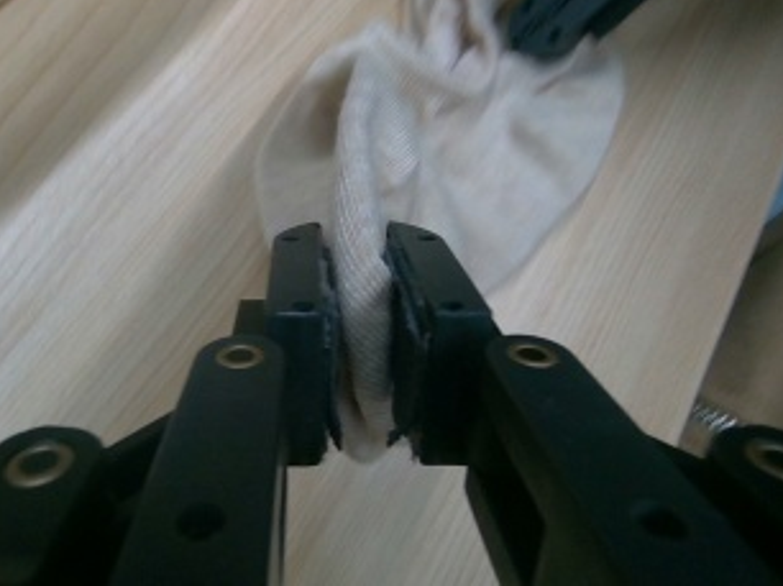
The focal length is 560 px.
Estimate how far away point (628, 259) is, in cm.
18.2
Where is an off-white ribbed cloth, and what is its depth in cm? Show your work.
Pixel: (441, 134)
Endpoints: (288, 100), (511, 273)
Apparent size = √((511 − 288)² + (273 − 100)²) = 282 px
True size ≈ 8.4 cm
Distance = focal length × true size / apparent size = 560 × 8.4 / 282 = 16.7 cm
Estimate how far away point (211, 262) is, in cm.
15.3
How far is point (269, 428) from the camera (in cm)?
6.1
